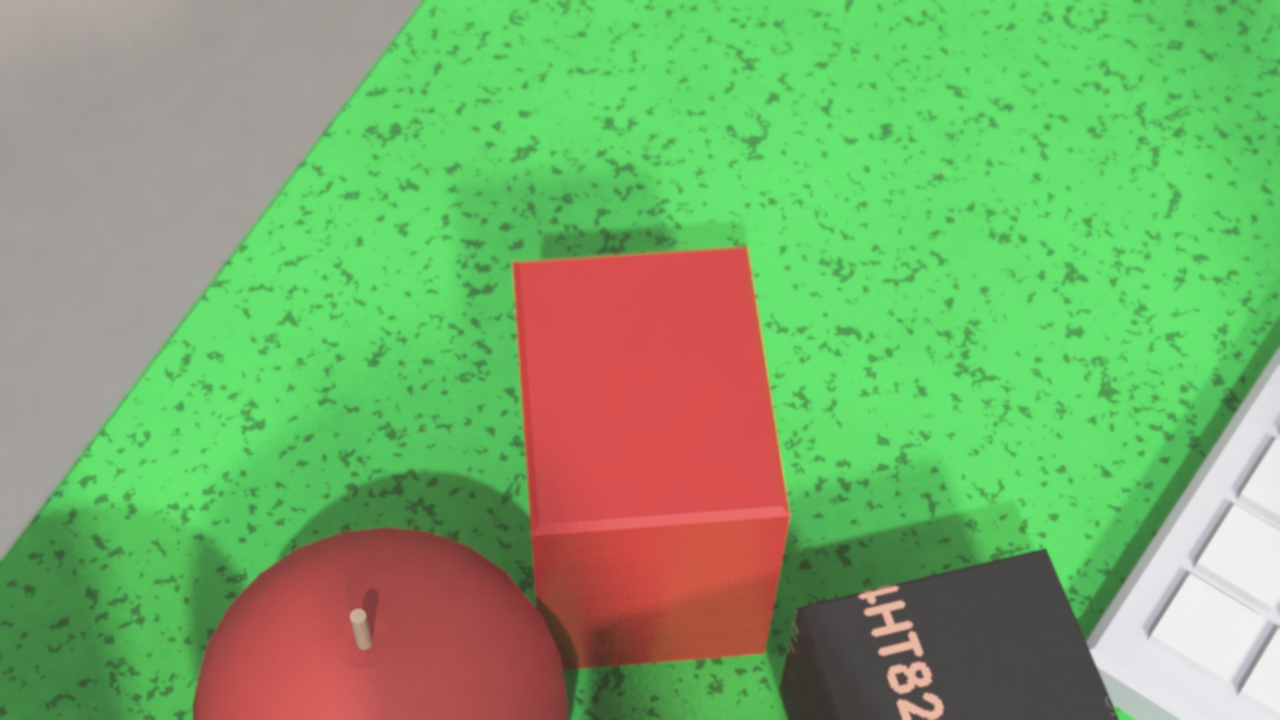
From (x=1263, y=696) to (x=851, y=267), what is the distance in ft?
0.43

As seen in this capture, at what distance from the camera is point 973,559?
385 mm

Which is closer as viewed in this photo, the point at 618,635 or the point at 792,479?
the point at 618,635

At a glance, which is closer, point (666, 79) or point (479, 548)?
point (479, 548)

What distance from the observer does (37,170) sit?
1534mm

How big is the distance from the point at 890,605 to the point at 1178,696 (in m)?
0.06

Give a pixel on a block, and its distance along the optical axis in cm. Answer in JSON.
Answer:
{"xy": [649, 456], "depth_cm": 32.6}

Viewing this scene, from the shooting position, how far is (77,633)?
37.2cm

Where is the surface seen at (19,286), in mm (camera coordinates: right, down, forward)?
(-486, -58, 1472)

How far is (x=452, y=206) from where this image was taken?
0.43m

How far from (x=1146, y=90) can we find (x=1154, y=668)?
159 millimetres

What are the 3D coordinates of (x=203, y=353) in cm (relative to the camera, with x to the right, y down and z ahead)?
(-9.5, -0.1, 40.8)

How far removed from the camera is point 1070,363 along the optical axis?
41.1 centimetres

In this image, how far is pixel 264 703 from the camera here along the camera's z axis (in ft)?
1.00

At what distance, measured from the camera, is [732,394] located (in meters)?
0.33

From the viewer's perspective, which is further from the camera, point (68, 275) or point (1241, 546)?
point (68, 275)

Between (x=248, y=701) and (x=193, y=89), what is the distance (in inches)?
52.95

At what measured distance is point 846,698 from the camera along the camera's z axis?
12.80 inches
